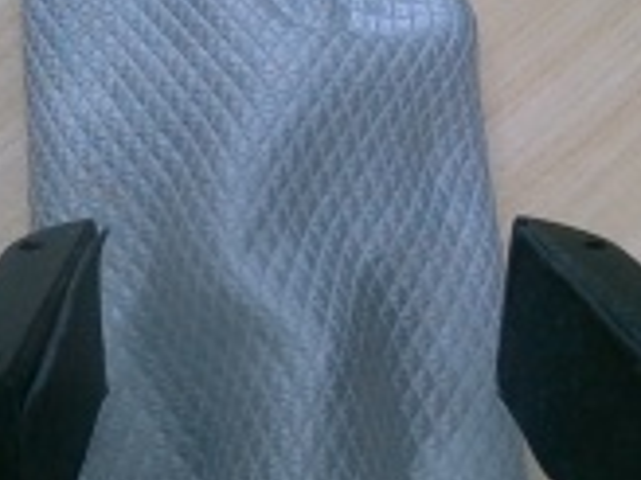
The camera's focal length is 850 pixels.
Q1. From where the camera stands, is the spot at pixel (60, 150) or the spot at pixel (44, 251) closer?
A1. It looks like the spot at pixel (44, 251) is nearer.

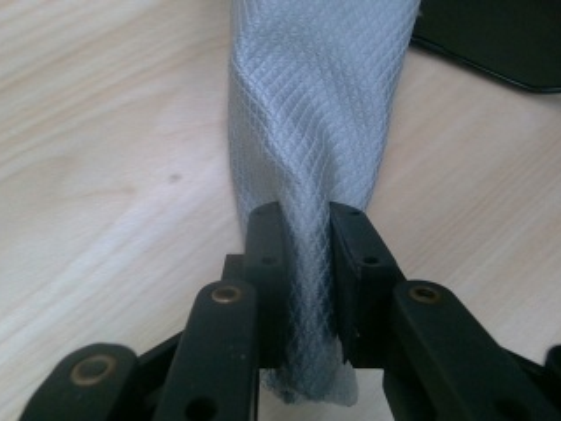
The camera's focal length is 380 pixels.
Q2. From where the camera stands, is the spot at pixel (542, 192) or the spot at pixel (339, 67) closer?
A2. It looks like the spot at pixel (339, 67) is nearer.

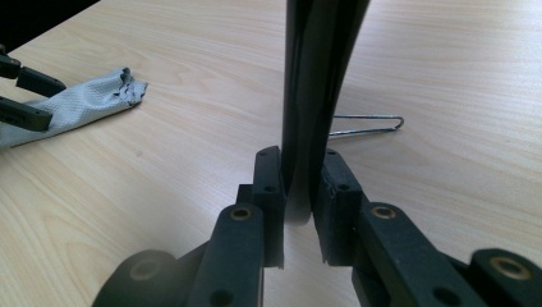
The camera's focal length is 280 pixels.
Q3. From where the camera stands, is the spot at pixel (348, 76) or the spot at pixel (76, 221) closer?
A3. It looks like the spot at pixel (76, 221) is nearer.

